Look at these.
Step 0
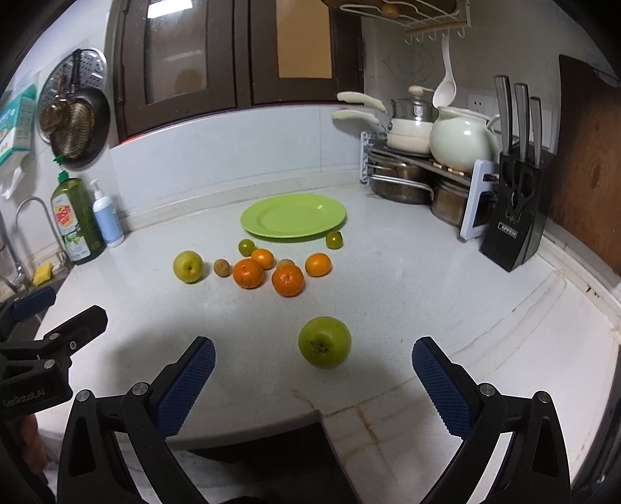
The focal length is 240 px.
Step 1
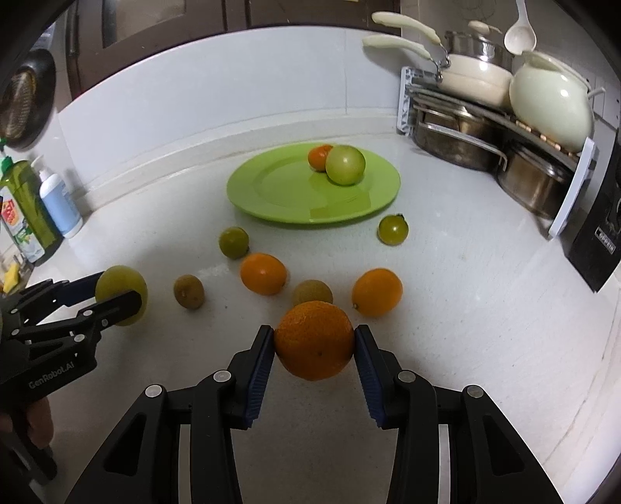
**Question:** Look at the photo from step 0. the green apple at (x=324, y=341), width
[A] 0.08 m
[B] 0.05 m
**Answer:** B

